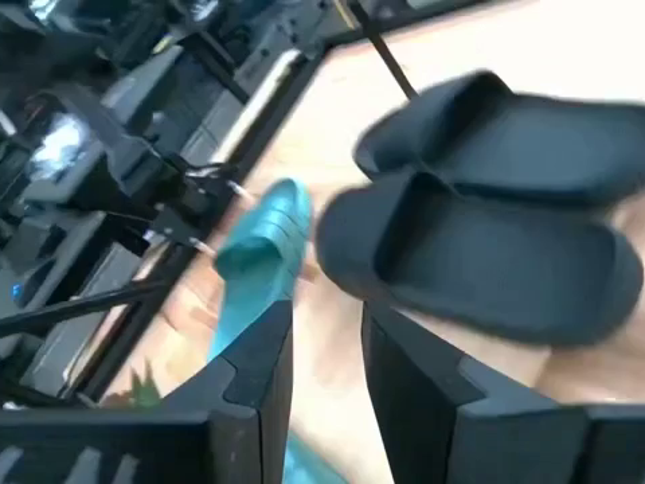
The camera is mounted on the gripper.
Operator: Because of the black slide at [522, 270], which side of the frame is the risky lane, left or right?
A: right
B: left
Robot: A: right
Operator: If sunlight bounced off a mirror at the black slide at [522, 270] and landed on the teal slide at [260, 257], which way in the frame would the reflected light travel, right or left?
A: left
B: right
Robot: A: left
